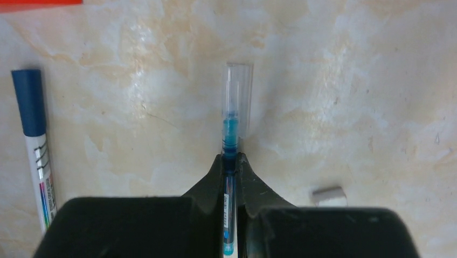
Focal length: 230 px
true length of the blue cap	4.1 centimetres
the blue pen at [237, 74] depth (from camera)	13.1 centimetres
